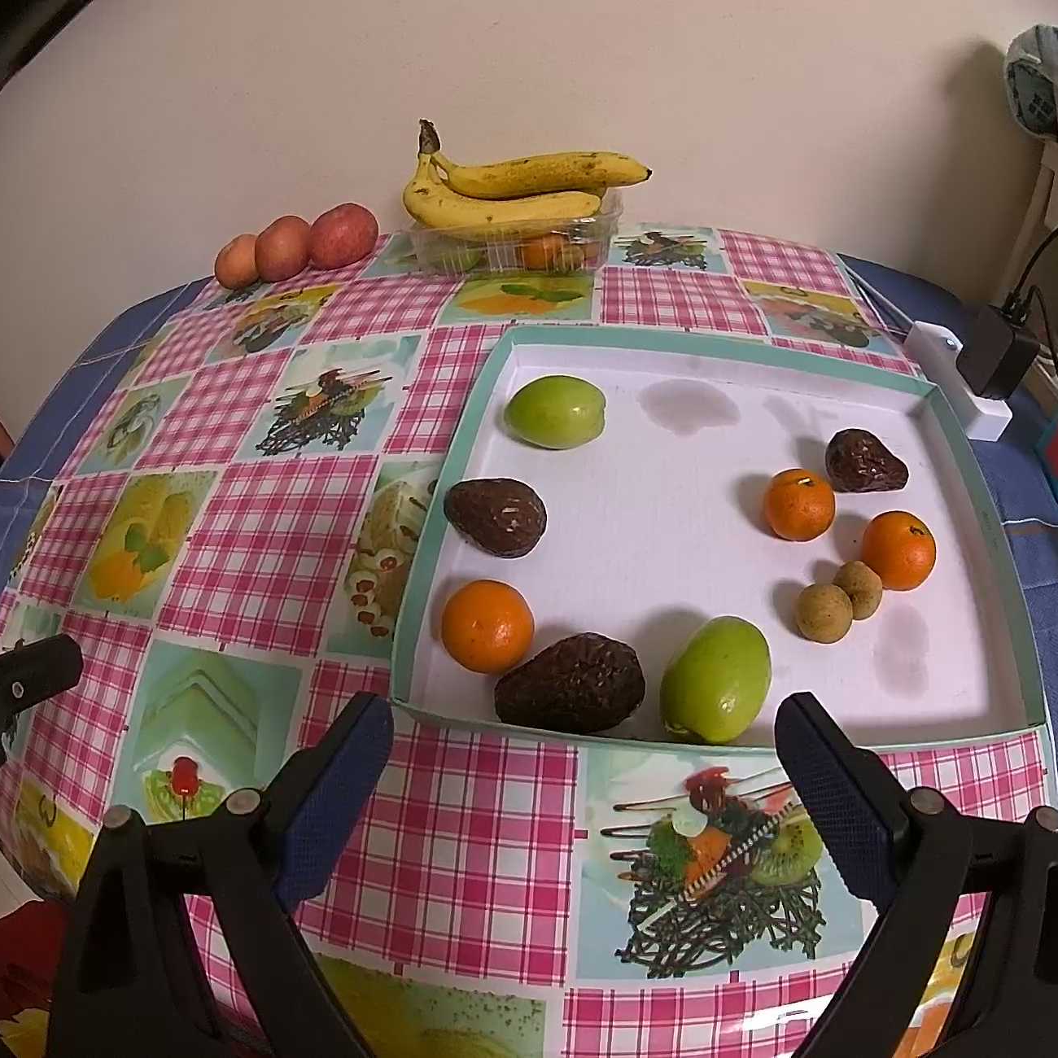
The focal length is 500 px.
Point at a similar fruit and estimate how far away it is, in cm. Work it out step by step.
Pixel: (485, 618)
Opposite edges: (454, 593), (520, 660)
Size in pixels = √((520 - 454)² + (660 - 593)²) = 94 px
Real size ≈ 3.6 cm
Depth = focal length · real size / size in pixels = 500 · 3.6 / 94 = 19.1 cm
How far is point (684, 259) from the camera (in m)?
0.40
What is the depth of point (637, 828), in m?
0.17
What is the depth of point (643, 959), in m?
0.14
